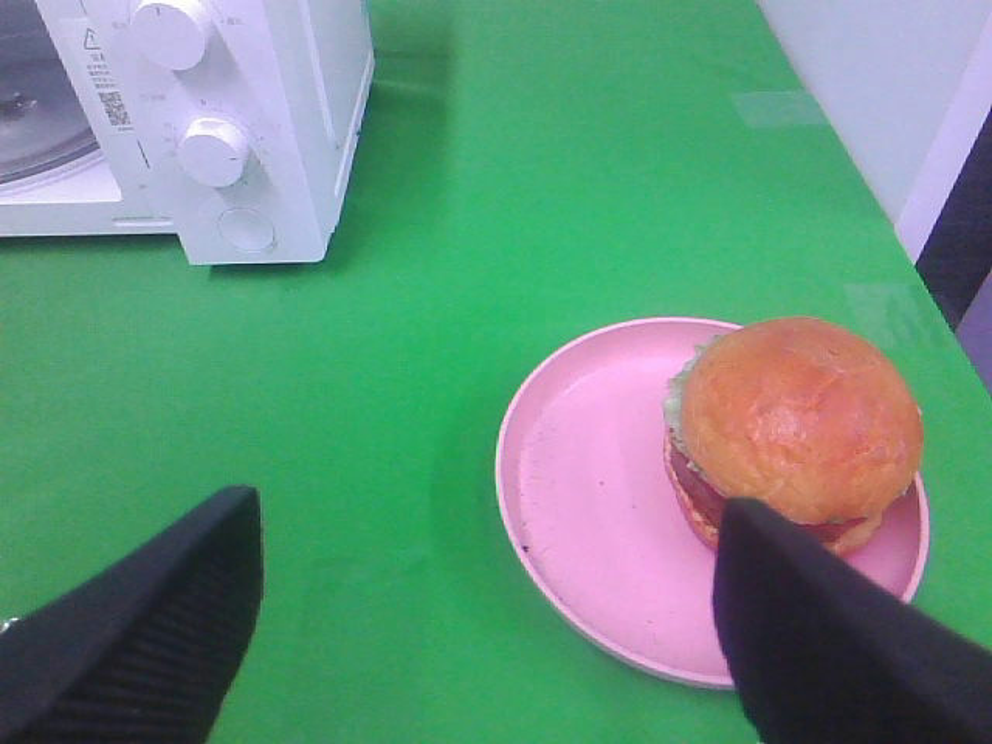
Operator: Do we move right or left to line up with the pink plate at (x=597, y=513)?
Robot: right
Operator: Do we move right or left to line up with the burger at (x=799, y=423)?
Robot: right
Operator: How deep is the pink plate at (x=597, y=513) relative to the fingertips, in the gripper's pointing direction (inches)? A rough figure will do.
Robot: 9
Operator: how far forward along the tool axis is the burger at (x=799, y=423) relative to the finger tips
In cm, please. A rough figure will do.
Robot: 17
